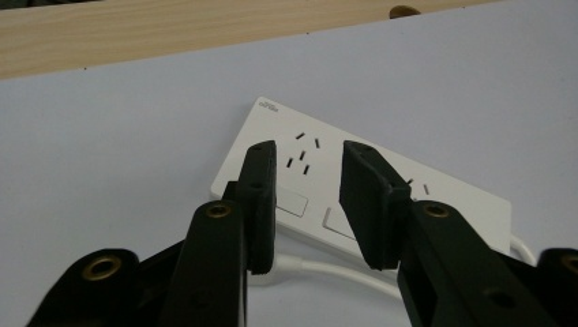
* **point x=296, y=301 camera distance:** 19.8cm
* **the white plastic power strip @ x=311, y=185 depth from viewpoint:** 20.7cm
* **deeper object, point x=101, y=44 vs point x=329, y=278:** point x=101, y=44
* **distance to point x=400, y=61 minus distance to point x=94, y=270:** 23.9cm
